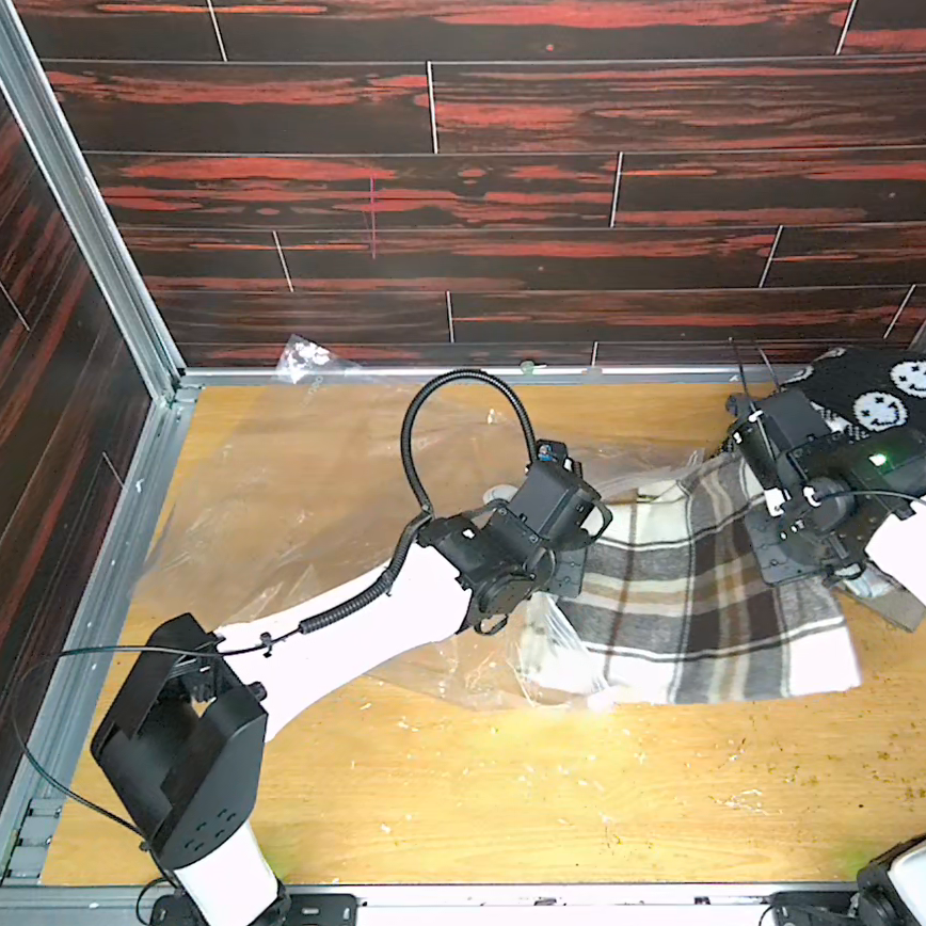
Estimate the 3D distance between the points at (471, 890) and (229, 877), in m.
0.291
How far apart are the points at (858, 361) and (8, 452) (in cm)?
106.9
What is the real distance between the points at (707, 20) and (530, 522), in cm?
58.4
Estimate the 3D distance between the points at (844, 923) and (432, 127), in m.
0.947
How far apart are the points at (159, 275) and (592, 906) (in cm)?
97.4
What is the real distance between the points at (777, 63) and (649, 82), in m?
0.142
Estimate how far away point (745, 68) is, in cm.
86.5
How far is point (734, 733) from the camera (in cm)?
87.9
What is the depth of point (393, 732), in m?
0.887
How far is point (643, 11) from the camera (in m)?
0.820
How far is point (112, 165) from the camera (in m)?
0.977
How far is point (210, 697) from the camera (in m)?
0.494
